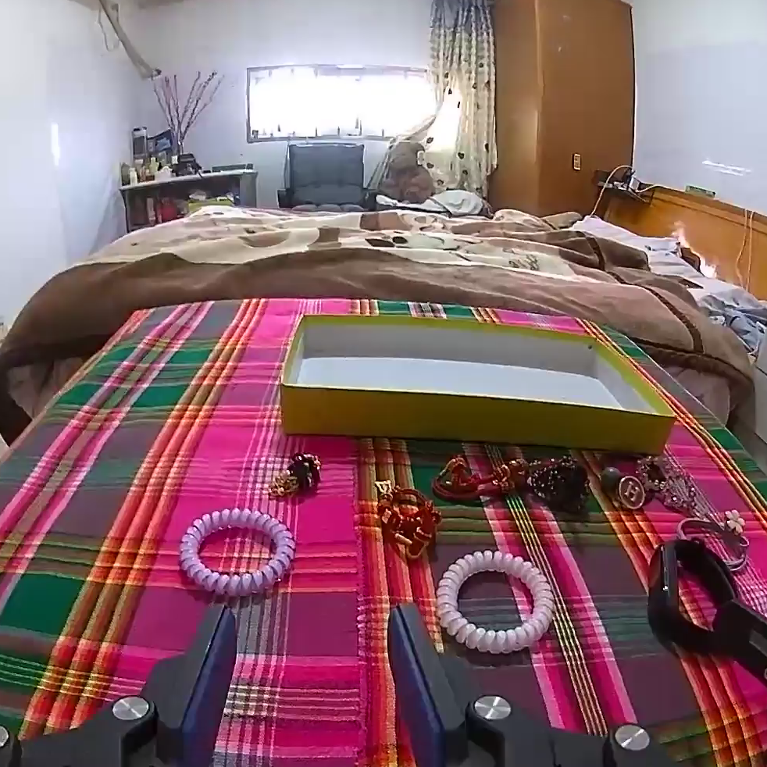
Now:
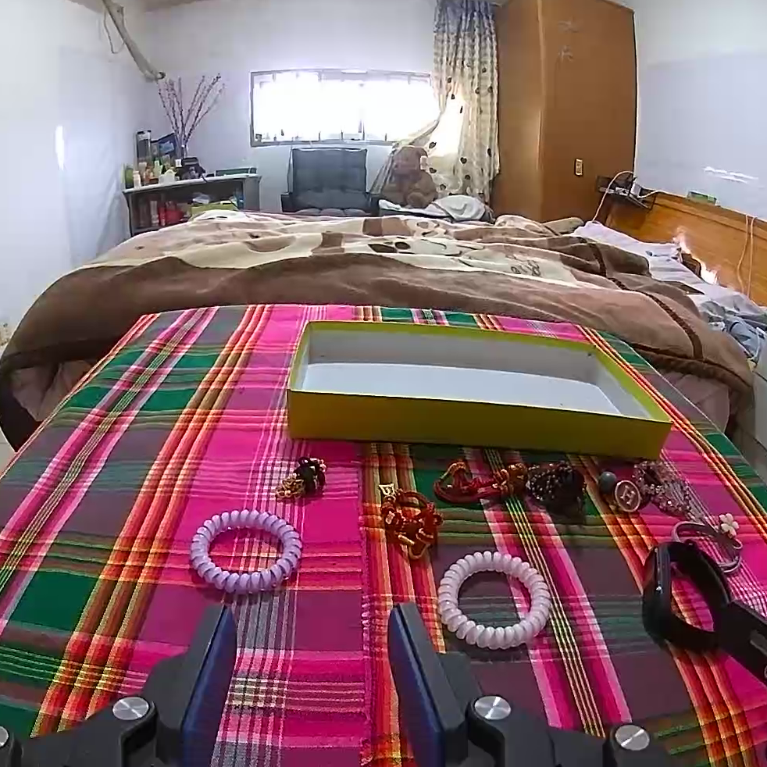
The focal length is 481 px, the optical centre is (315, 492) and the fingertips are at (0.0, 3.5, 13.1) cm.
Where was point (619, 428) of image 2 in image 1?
[622, 422]
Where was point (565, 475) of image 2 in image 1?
[568, 471]
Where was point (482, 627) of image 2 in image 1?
[483, 631]
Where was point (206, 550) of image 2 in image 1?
[196, 550]
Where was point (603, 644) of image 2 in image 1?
[608, 647]
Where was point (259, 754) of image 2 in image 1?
[251, 765]
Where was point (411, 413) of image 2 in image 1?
[408, 408]
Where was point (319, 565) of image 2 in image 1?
[312, 566]
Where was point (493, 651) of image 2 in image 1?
[494, 655]
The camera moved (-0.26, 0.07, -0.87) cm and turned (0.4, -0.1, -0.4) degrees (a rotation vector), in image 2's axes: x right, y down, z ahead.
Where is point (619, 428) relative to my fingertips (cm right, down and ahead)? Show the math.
In image 1: (622, 422)
Lens distortion: too large to triangulate
Depth ≈ 28.1 cm
Right of the camera ≈ 20.9 cm
Down from the camera ≈ -4.4 cm
Offset = (right, down, depth) - fingertips = (20.9, -4.4, 28.1) - (0.0, 3.5, 13.1) = (20.9, -7.9, 15.0) cm
Is that point where the fingertips would close? no
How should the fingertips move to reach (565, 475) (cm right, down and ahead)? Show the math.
In image 1: (568, 471)
Lens distortion: too large to triangulate
Depth ≈ 24.6 cm
Right of the camera ≈ 14.2 cm
Down from the camera ≈ -1.0 cm
Offset = (right, down, depth) - fingertips = (14.2, -1.0, 24.6) - (0.0, 3.5, 13.1) = (14.2, -4.5, 11.5) cm
Is that point where the fingertips would close? no
